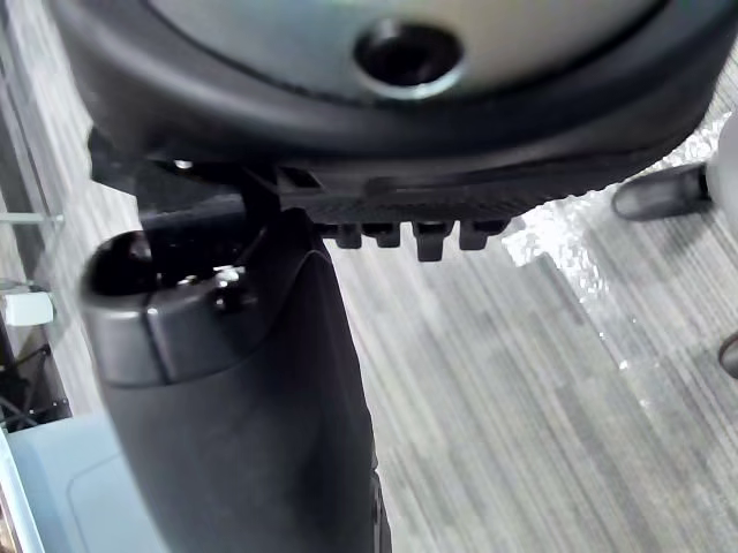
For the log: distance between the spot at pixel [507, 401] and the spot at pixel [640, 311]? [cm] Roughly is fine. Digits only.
28
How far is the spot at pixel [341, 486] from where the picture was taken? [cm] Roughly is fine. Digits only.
7
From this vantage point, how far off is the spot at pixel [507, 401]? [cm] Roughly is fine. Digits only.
68
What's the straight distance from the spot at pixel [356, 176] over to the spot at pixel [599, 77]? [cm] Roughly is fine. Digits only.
4
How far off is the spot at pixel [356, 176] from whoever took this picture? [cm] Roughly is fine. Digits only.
6
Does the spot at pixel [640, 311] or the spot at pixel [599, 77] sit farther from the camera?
spot at pixel [640, 311]
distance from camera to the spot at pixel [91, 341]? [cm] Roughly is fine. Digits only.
5
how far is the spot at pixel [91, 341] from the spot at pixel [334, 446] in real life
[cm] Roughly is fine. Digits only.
4
